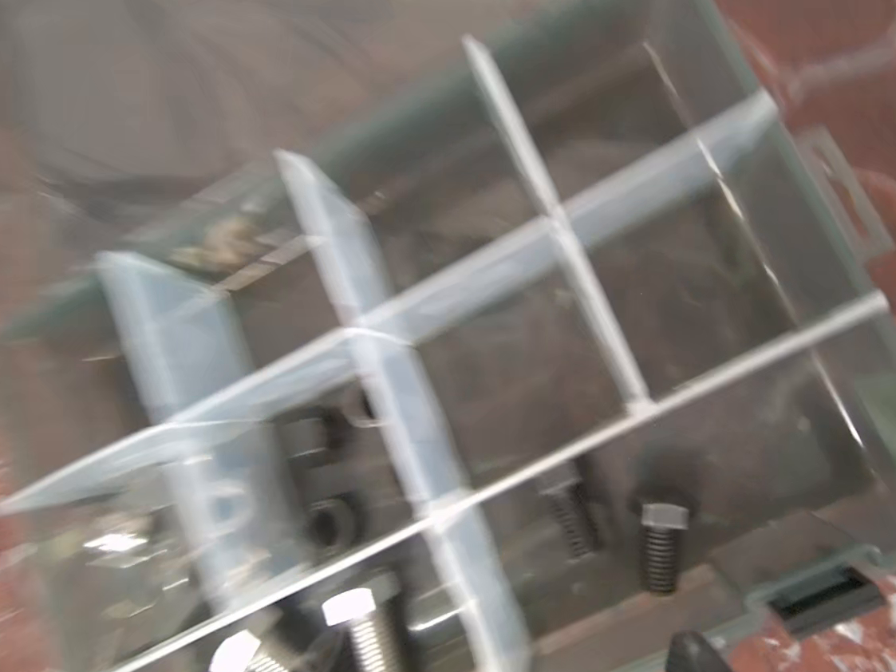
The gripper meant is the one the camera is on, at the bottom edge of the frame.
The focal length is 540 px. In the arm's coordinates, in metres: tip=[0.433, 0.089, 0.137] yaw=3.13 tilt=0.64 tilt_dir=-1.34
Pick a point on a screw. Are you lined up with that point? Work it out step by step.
Screw: at (360, 609)
Going straight down, the gripper lands at: (551, 534)
Gap right in the picture: about -0.069 m
Gap up in the picture: about -0.022 m
Picture right, in the arm's axes = (cos(yaw), sin(yaw)) = (cos(3.13), sin(3.13)) = (-1.000, 0.012)
Picture up, in the arm's axes = (-sin(yaw), cos(yaw)) = (-0.012, -1.000)
Move = gap right * picture right + gap up * picture up = -0.069 * (-1.000, 0.012) + (-0.022) * (-0.012, -1.000) = (0.069, 0.021) m
Goal = tip + move = (0.433, 0.089) + (0.069, 0.021) = (0.502, 0.110) m
Length of the move = sqrt(0.069^2 + 0.021^2) = 0.072 m
Lined up (within 0.02 m)? 0.072 >= 0.02, so no
